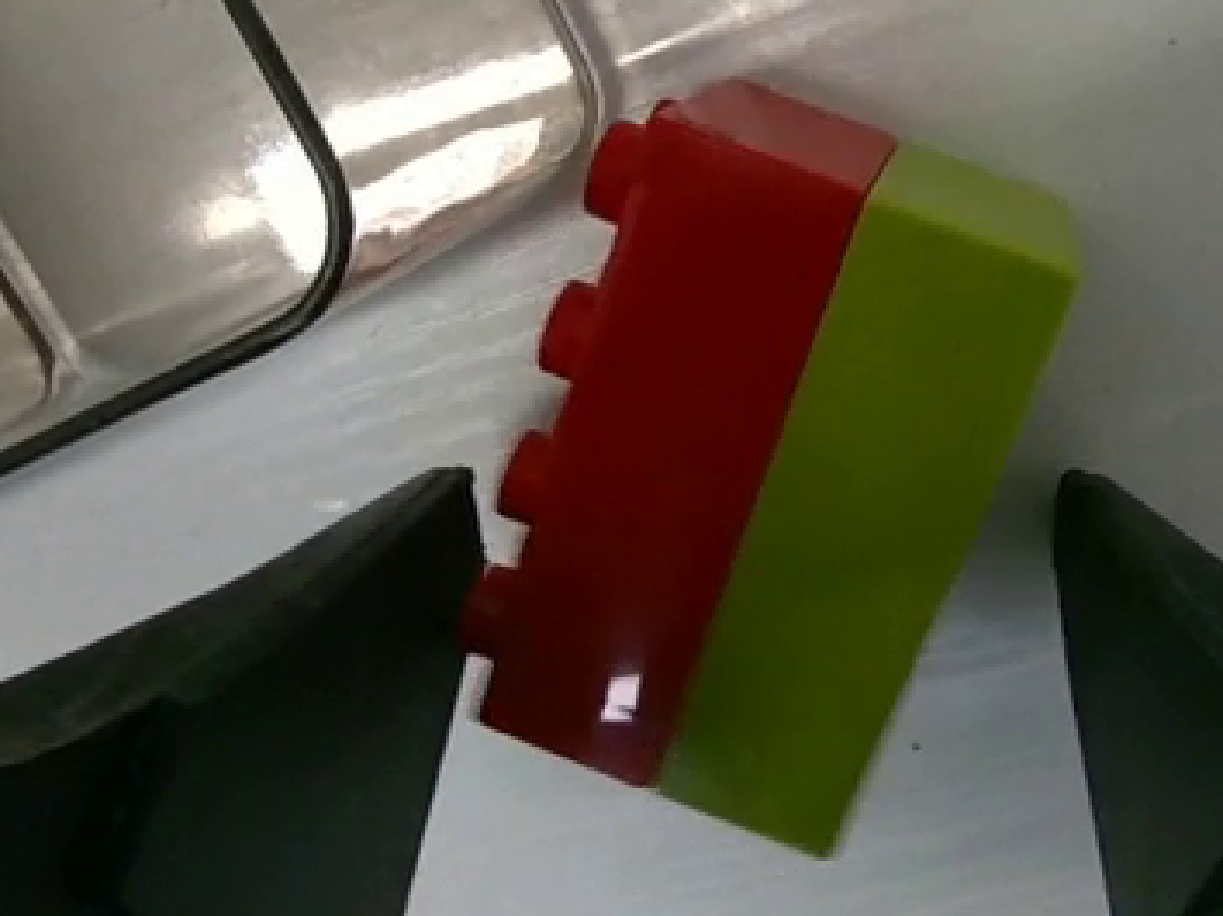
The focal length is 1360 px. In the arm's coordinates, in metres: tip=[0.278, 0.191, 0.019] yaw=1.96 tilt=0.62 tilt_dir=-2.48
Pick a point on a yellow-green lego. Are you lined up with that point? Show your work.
Yellow-green lego: pixel (889, 485)
Going straight down, the gripper lands at: (761, 510)
Error right in the picture ≈ 0.017 m
Error up in the picture ≈ 0.015 m
Picture right, in the arm's axes = (cos(yaw), sin(yaw)) = (cos(1.96), sin(1.96)) = (-0.379, 0.925)
Picture up, in the arm's axes = (-sin(yaw), cos(yaw)) = (-0.925, -0.379)
Move = error right × picture right + error up × picture up = 0.017 × (-0.379, 0.925) + 0.015 × (-0.925, -0.379) = (-0.020, 0.010) m
Goal = tip + move = (0.278, 0.191) + (-0.020, 0.010) = (0.258, 0.201) m
Length of the move = √((-0.020)² + 0.010²) = 0.022 m
Lined up (within 0.02 m)? 0.022 ≥ 0.02, so no
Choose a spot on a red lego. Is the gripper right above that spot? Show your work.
Red lego: pixel (665, 451)
Going straight down, the gripper lands at: (761, 510)
Error right in the picture ≈ -0.003 m
Error up in the picture ≈ 0.017 m
Picture right, in the arm's axes = (cos(yaw), sin(yaw)) = (cos(1.96), sin(1.96)) = (-0.379, 0.925)
Picture up, in the arm's axes = (-sin(yaw), cos(yaw)) = (-0.925, -0.379)
Move = error right × picture right + error up × picture up = -0.003 × (-0.379, 0.925) + 0.017 × (-0.925, -0.379) = (-0.015, -0.009) m
Goal = tip + move = (0.278, 0.191) + (-0.015, -0.009) = (0.263, 0.182) m
Length of the move = √((-0.015)² + (-0.009)²) = 0.017 m
Lined up (within 0.02 m)? 0.017 < 0.02, so yes
